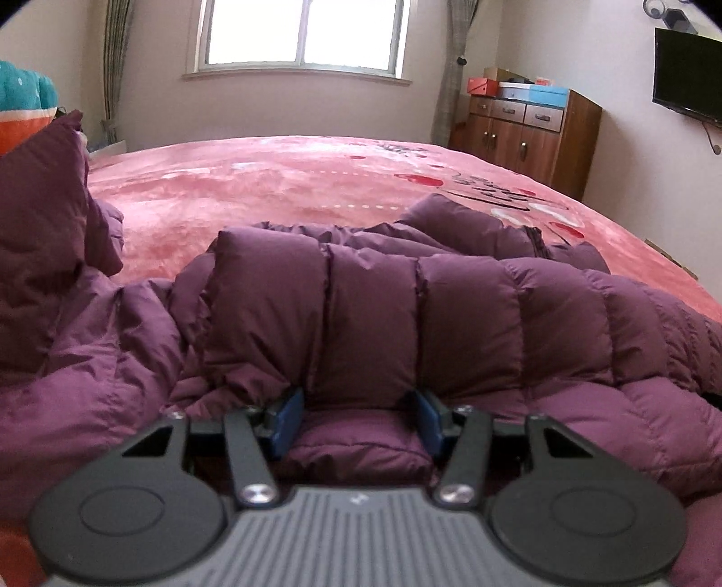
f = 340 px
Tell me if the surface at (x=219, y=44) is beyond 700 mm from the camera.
Yes.
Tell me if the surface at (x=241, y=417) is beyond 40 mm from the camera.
Yes.
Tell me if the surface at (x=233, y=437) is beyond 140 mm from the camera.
No.
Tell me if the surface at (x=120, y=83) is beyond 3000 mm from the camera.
No.
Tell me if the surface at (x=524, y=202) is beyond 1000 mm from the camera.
No.
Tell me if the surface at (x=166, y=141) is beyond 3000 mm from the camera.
No.
